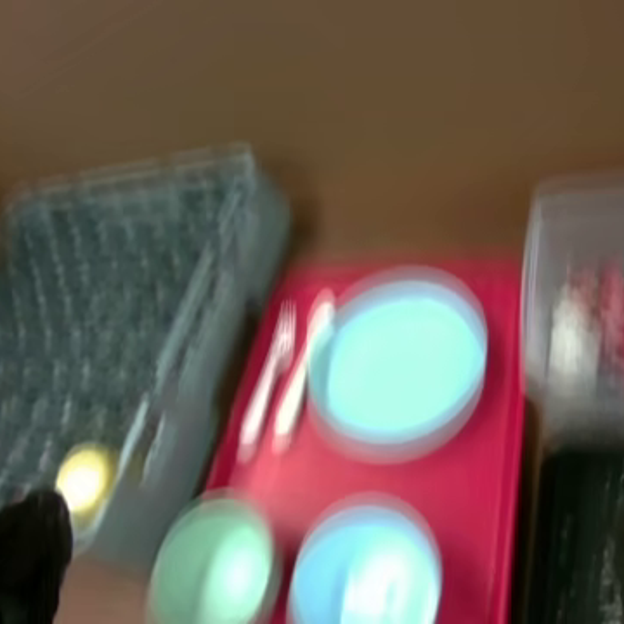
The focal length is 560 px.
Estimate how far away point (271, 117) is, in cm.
71.4
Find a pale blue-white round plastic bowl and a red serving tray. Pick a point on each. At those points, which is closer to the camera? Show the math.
Pale blue-white round plastic bowl: at (411, 312), depth ≈ 60.0 cm
Red serving tray: at (458, 484), depth ≈ 48.6 cm
Compare the depths: 48.6 < 60.0
Closer: red serving tray
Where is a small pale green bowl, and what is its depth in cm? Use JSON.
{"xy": [215, 571], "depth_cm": 52.1}
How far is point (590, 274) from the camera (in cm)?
53.5
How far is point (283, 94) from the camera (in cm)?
68.0
